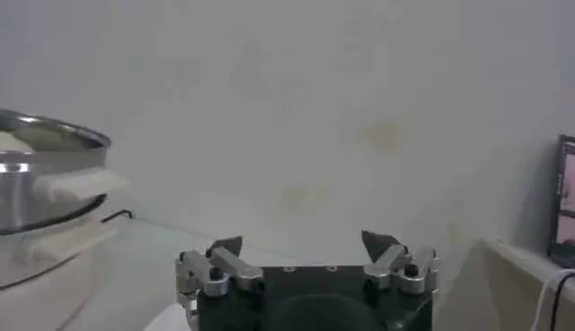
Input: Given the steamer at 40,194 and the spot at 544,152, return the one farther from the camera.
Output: the spot at 544,152
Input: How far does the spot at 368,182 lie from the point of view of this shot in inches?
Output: 25.0 in
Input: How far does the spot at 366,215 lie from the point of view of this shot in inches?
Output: 25.4 in
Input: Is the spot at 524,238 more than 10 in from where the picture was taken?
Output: yes
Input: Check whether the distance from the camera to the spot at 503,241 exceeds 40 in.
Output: no
